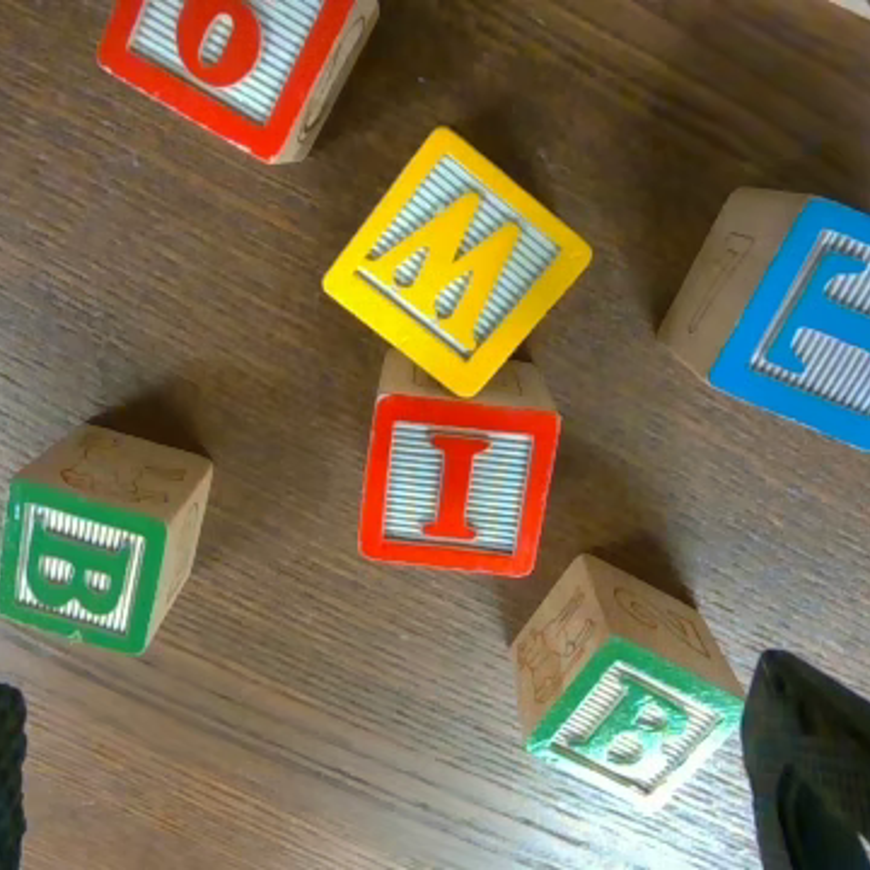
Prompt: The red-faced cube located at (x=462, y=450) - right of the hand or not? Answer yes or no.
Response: Yes

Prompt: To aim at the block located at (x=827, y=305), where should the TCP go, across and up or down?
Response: 2.7 in right, 1.5 in up

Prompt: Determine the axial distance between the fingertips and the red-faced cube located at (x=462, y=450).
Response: 1.7 in

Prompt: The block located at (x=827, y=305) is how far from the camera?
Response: 4.5 in

